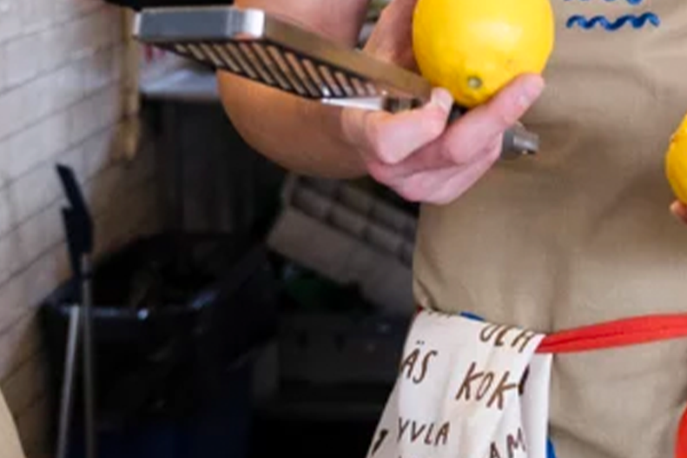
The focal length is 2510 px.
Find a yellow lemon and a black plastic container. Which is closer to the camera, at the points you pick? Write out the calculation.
Yellow lemon: pixel (481, 25), depth ≈ 136.7 cm
Black plastic container: pixel (166, 322), depth ≈ 275.4 cm
Comparison: 136.7 < 275.4
Closer to the camera: yellow lemon
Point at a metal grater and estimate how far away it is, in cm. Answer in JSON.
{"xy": [297, 63], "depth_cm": 122.8}
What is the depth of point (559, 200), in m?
1.55
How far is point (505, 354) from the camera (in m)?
1.53
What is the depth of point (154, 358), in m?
2.77
